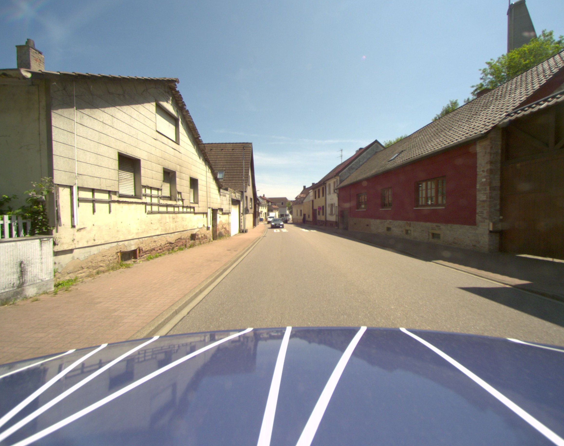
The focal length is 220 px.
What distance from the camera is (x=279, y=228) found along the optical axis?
3030 cm

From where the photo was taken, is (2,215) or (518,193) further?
(518,193)

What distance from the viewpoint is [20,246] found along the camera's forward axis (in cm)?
423

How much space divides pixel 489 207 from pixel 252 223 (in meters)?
22.5

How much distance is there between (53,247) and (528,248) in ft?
42.3

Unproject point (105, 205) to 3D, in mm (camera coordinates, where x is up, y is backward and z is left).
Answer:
(469, -5827, 4531)

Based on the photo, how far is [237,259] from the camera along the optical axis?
8.44 m

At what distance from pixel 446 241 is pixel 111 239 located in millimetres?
12759

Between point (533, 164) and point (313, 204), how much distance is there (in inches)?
1271

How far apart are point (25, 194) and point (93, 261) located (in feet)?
6.18

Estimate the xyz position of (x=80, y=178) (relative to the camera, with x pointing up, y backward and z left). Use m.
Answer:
(1.01, -5.13, 4.55)

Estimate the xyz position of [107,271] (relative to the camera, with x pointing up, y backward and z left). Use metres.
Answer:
(-1.25, -5.97, 4.53)

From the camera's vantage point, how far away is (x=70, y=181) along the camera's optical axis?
4.89 m

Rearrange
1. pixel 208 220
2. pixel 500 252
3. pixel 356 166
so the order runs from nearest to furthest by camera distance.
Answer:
pixel 500 252
pixel 208 220
pixel 356 166

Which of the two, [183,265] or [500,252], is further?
[500,252]

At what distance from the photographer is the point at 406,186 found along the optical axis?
1280 cm

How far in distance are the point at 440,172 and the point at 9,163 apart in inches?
556

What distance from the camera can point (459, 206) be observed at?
926cm

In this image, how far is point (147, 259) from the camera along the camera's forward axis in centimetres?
751

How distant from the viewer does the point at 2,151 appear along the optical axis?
14.5ft

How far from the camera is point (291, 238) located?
16503 mm

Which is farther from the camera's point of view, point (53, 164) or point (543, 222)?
point (543, 222)

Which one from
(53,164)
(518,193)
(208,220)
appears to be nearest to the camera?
(53,164)
